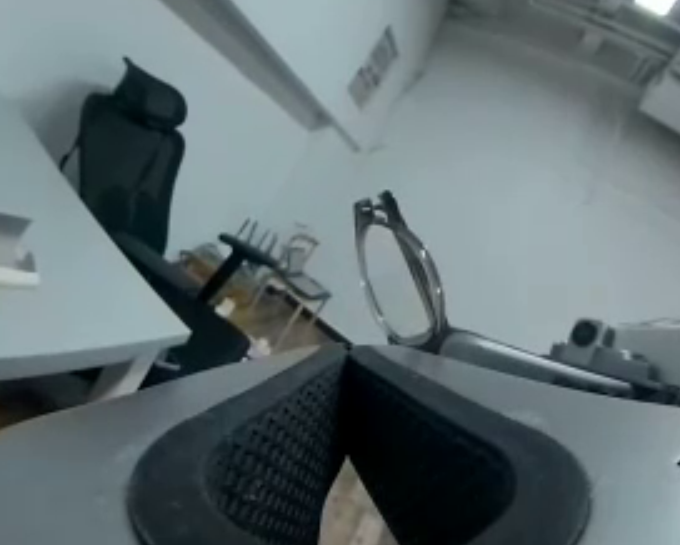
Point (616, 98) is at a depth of 94.5in.
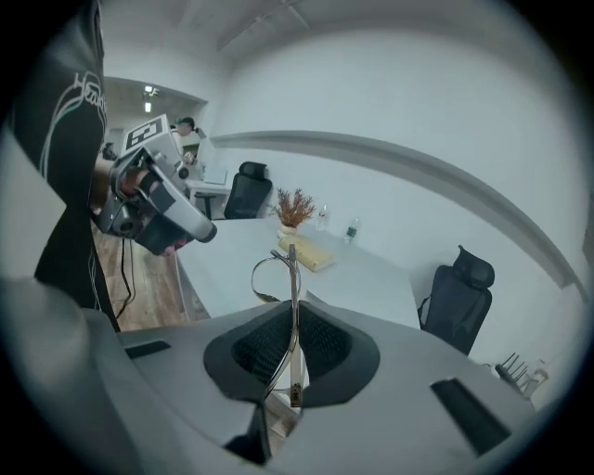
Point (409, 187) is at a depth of 29.6in.
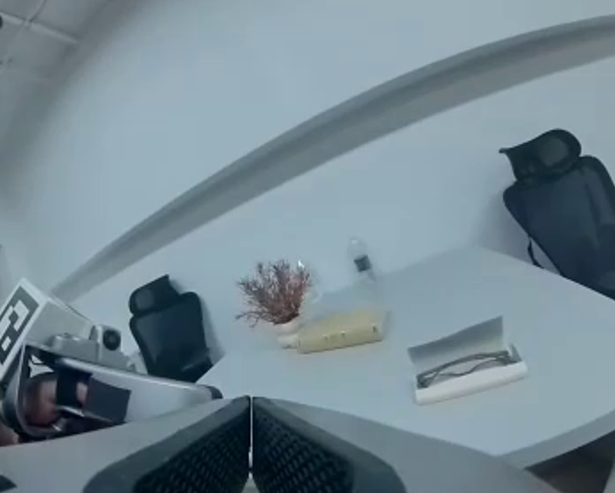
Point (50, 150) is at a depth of 55.5in.
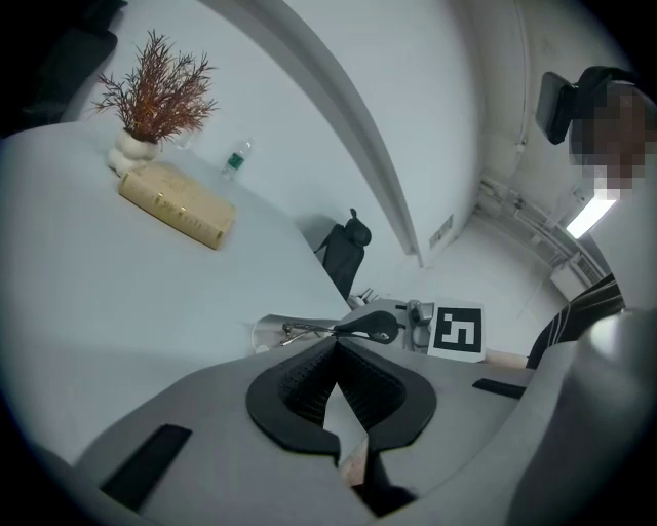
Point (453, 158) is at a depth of 43.4in.
